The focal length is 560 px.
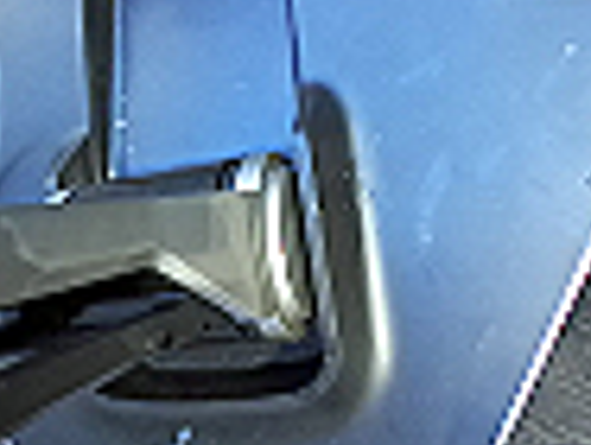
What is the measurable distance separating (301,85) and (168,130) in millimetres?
134

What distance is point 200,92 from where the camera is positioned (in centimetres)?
48.2

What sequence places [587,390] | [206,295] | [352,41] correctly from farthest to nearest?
[587,390]
[352,41]
[206,295]

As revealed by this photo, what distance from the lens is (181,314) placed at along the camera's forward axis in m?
0.28

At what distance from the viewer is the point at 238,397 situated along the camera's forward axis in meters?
0.41

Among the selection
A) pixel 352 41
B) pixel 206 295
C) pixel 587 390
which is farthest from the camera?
pixel 587 390

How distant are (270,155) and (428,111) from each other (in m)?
0.12

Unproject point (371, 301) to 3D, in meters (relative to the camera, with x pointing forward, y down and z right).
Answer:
(0.402, 0.057, 0.054)

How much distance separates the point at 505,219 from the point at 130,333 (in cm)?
25.7

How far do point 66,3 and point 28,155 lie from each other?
0.14m

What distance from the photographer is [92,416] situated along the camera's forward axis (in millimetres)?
457

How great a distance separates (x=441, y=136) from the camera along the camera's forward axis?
15.52 inches

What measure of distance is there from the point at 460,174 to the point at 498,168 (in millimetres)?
25

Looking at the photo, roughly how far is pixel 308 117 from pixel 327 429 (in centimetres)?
23.0

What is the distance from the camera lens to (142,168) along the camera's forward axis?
489 mm

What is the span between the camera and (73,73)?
48.8 cm

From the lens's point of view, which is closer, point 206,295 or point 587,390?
point 206,295

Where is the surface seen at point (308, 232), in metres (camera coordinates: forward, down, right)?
(0.391, 0.006, 0.009)

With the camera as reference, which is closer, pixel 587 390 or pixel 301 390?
pixel 301 390

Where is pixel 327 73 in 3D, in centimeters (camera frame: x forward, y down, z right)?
(41.9, -11.4, 2.4)

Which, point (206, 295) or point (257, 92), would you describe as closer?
point (206, 295)

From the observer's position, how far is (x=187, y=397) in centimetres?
42.3

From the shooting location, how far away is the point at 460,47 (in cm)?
39.3
